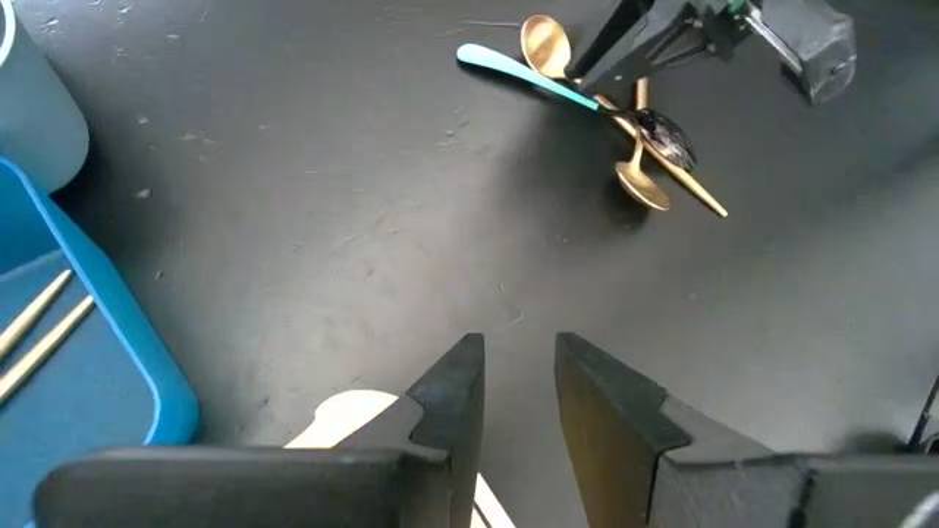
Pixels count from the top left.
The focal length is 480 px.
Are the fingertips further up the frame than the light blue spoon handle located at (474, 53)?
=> no
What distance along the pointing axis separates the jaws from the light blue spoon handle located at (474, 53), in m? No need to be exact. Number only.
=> 0.23
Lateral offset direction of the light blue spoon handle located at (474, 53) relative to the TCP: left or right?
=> left
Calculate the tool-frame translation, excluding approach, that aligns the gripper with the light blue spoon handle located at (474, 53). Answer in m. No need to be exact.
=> 0.01 to the left and 0.08 up
